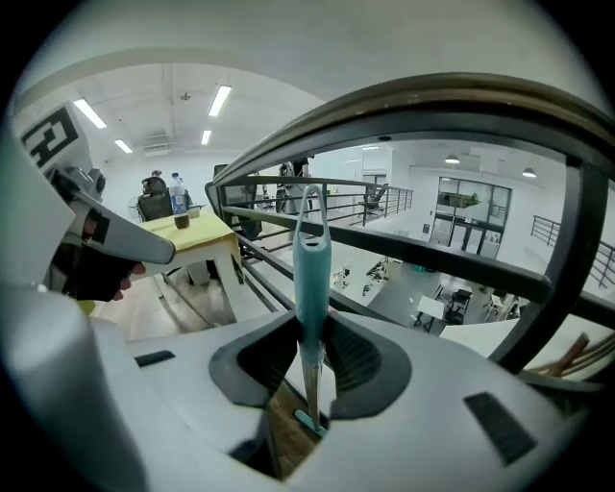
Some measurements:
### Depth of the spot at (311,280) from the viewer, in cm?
8.4 cm

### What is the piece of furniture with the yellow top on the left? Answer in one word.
Table

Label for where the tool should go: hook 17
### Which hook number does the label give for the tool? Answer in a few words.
Hook 17

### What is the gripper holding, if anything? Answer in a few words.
A teal handle with a loop

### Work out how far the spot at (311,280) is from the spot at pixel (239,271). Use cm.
122.1 cm

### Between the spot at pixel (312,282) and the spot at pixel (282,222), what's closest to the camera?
the spot at pixel (312,282)

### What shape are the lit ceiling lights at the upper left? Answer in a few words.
Long, thin rectangles

